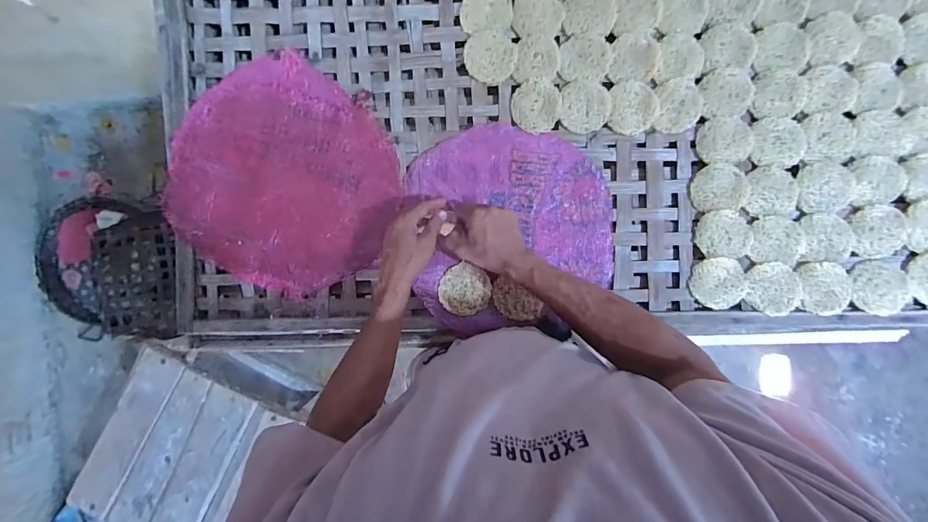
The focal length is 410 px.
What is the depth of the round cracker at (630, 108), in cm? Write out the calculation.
Endpoints: (633, 80), (633, 136)
Real size ≈ 8.7 cm
Apparent size = 136 − 80 = 56 px
Depth = focal length × real size ÷ apparent size = 410 × 8.7 ÷ 56 = 63.7 cm
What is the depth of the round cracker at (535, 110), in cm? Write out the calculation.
Endpoints: (535, 80), (535, 133)
Real size ≈ 8.2 cm
Apparent size = 133 − 80 = 53 px
Depth = focal length × real size ÷ apparent size = 410 × 8.2 ÷ 53 = 63.4 cm
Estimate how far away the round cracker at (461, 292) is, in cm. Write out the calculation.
Endpoints: (464, 261), (464, 316)
Real size ≈ 8.6 cm
Apparent size = 316 − 261 = 55 px
Depth = focal length × real size ÷ apparent size = 410 × 8.6 ÷ 55 = 64.1 cm
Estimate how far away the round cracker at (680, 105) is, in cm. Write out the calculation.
Endpoints: (678, 78), (678, 133)
Real size ≈ 8.5 cm
Apparent size = 133 − 78 = 55 px
Depth = focal length × real size ÷ apparent size = 410 × 8.5 ÷ 55 = 63.4 cm
